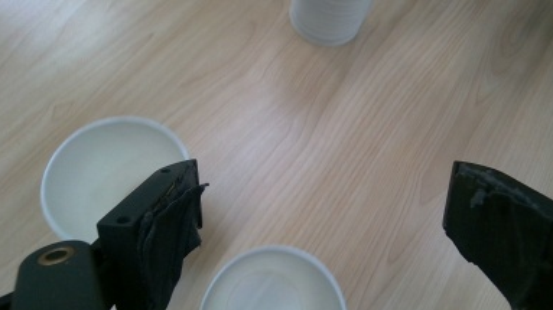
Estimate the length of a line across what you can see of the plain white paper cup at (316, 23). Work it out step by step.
Physical span ≈ 6.5 cm
Endpoints: (292, 23), (361, 23)
Span in pixels = 361 - 292 = 69 px
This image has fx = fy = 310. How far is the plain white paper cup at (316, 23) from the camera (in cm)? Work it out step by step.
Distance from the camera = focal length * physical span / span in pixels = 310 * 6.5 / 69 = 29.2 cm
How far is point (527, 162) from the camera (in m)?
0.294
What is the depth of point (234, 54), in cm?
28.8
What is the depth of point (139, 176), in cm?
22.2
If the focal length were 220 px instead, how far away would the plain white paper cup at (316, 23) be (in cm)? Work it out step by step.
Distance from the camera = focal length * physical span / span in pixels = 220 * 6.5 / 69 = 20.7 cm
